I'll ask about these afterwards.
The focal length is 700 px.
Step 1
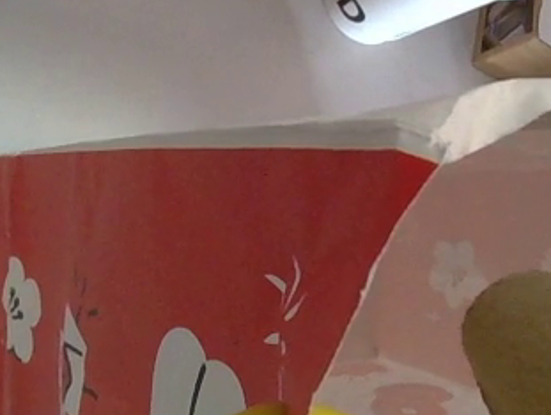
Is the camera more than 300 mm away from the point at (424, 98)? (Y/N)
Y

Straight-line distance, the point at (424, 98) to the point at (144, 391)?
345 mm

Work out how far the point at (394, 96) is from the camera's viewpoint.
432 mm

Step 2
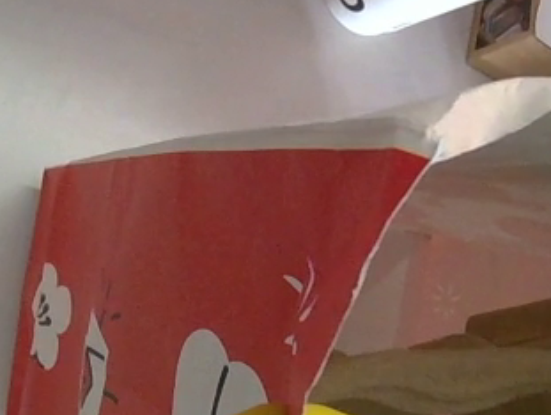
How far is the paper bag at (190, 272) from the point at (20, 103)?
226 mm

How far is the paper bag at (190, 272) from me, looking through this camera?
119 mm

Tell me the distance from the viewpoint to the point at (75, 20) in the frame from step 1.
344 mm

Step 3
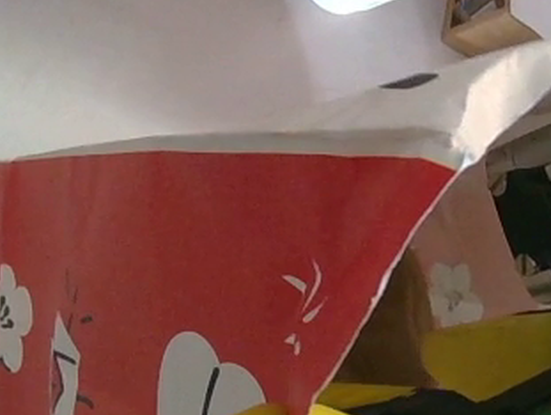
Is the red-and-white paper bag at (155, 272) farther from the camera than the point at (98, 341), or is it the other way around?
the point at (98, 341)

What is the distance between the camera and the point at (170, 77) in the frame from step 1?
364 mm

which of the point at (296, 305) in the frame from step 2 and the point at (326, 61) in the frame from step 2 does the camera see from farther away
the point at (326, 61) in the frame from step 2

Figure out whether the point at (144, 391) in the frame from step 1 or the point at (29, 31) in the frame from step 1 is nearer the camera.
the point at (144, 391) in the frame from step 1

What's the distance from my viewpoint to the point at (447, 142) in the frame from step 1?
75 mm

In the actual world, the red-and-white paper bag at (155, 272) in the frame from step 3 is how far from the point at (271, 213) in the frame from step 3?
40 mm

